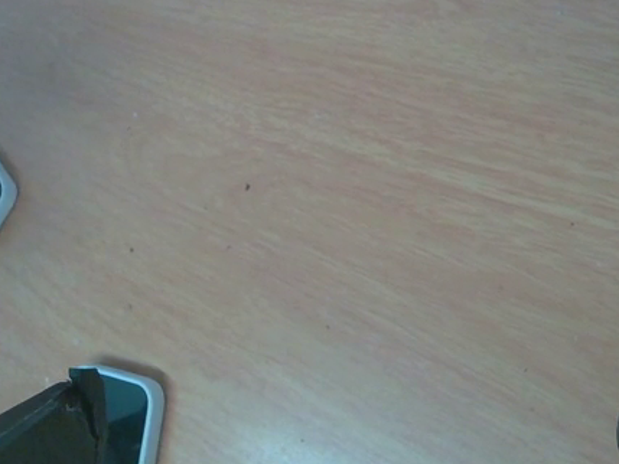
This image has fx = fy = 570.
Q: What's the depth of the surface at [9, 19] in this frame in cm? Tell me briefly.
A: 51.1 cm, roughly.
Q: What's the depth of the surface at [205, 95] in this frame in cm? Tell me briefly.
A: 37.0 cm, roughly.
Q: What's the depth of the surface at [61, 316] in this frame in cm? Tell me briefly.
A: 41.3 cm, roughly.
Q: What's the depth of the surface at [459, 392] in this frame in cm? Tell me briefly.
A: 25.7 cm, roughly.
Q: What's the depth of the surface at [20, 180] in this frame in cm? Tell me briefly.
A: 46.4 cm, roughly.
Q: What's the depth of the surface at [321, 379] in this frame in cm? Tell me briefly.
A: 29.6 cm, roughly.
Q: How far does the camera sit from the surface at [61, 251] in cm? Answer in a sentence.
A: The surface at [61, 251] sits about 42.3 cm away.
